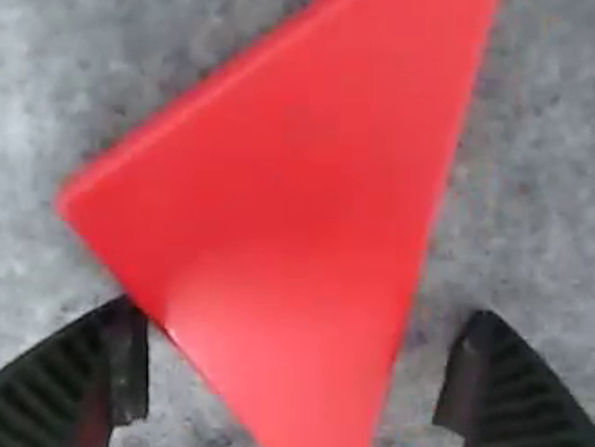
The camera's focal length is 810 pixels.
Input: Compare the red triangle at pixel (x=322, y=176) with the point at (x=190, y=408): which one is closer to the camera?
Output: red triangle at pixel (x=322, y=176)
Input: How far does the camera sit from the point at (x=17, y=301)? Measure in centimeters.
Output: 12.2
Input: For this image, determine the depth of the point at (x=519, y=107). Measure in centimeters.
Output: 11.5
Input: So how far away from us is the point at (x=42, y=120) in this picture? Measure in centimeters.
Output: 11.0
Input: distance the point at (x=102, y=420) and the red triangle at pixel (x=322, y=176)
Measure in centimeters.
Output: 4.4
